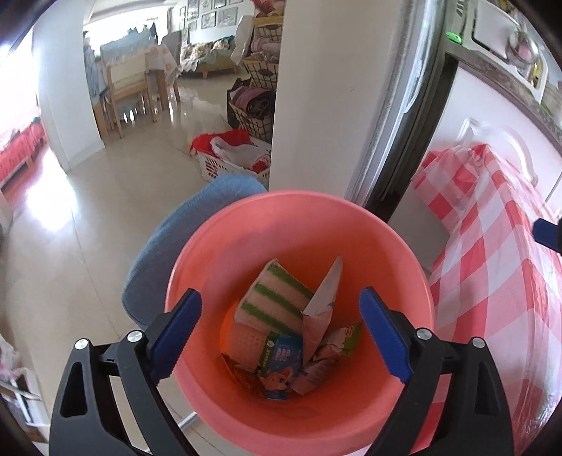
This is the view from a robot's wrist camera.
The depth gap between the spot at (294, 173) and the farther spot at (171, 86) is 1.28m.
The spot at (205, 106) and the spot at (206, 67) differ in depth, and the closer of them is the spot at (205, 106).
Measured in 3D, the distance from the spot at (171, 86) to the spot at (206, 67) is 1.57m.
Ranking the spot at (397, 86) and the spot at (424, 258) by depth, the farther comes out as the spot at (424, 258).
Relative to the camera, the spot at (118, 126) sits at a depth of 1.31m.
